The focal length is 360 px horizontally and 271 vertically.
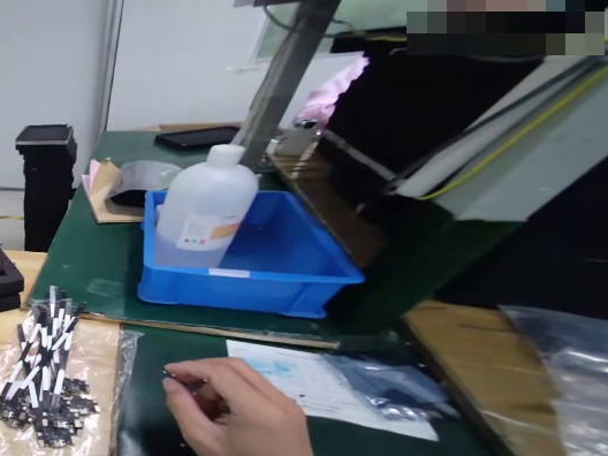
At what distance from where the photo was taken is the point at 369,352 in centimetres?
57.4

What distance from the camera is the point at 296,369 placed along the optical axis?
501 millimetres

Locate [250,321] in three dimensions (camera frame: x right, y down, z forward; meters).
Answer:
(-0.030, 0.143, 0.532)

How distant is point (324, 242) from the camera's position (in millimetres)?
613

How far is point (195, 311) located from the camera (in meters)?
0.517

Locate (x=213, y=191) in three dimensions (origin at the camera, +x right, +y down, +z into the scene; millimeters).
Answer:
(-72, -64, 514)

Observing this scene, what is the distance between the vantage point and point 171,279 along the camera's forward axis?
496 millimetres

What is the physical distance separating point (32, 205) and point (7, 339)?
879 millimetres

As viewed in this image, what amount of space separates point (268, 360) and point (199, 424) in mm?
213

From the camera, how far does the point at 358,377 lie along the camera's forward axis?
522 mm

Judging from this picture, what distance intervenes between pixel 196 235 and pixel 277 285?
0.373 feet

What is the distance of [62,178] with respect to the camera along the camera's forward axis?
1.109 m

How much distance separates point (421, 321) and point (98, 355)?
37.2 cm

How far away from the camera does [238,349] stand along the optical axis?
499 millimetres

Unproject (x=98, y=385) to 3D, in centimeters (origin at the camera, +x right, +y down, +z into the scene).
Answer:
(-15.0, 21.2, 36.2)

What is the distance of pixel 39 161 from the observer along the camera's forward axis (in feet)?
3.393

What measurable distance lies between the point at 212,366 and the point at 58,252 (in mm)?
368
